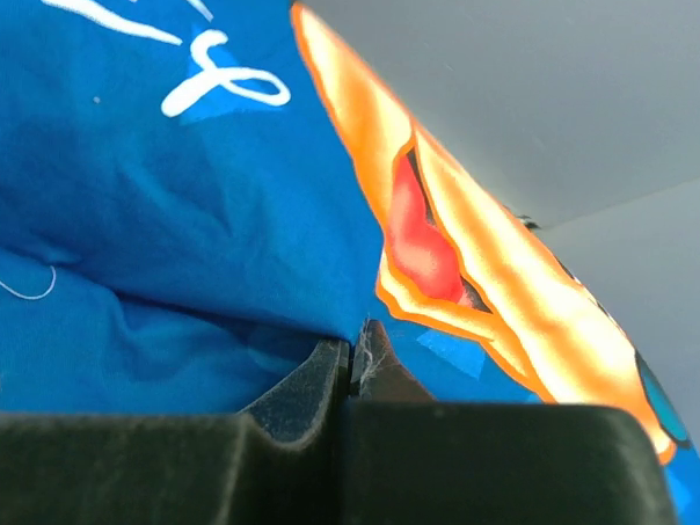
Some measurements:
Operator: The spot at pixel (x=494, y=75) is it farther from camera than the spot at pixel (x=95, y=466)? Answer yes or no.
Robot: yes
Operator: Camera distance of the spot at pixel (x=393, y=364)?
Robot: ~10.3 centimeters
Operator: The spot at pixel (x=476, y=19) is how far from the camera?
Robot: ~53.0 centimeters
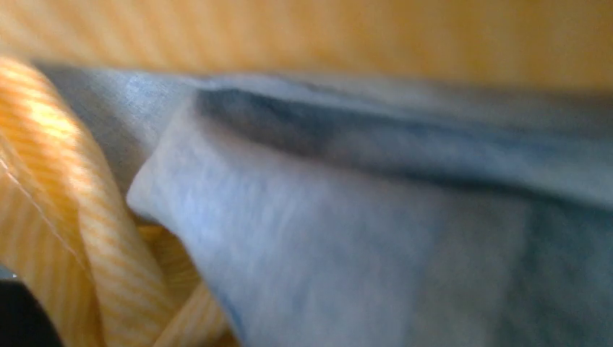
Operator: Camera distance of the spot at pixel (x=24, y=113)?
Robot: ~11.9 centimeters
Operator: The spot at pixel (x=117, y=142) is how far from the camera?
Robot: ~12.8 centimeters
